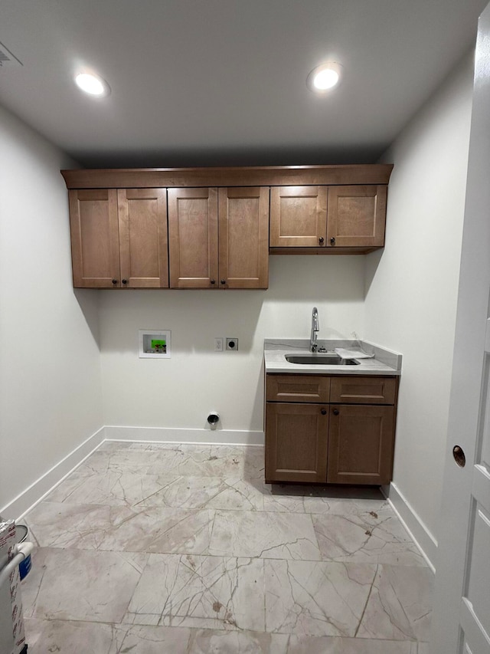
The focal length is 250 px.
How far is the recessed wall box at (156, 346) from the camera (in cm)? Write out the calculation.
Edges: (138, 344), (170, 344)
True size ≈ 31.0 cm
Size in the image = 170 - 138 = 32 px
Distance from the camera = focal length * true size / size in the image = 250 * 31.0 / 32 = 242.2 cm
